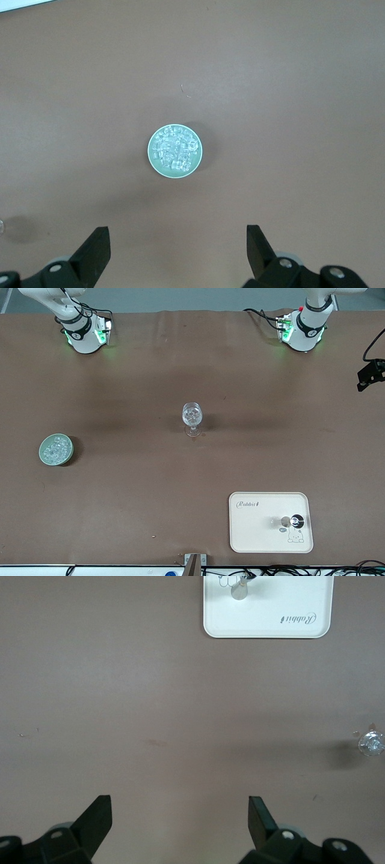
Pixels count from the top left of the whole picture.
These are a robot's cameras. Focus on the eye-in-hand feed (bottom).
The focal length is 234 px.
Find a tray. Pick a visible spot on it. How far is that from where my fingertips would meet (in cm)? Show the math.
Where the fingertips would meet: pixel (179, 810), depth ~ 16.4 cm
Tray: pixel (267, 623), depth ~ 57.0 cm
Ahead = object depth - fingertip depth = 57.0 - 16.4 = 40.6 cm
Right of the fingertips ~ 19.0 cm
Down from the fingertips ~ -30.6 cm
Straight-line distance = sqrt(ahead**2 + right**2 + down**2) = sqrt(40.6**2 + 19.0**2 + (-30.6)**2) = 54.3 cm
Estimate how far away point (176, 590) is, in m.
0.56
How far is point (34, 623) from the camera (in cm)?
57.6
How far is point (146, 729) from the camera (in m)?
0.61
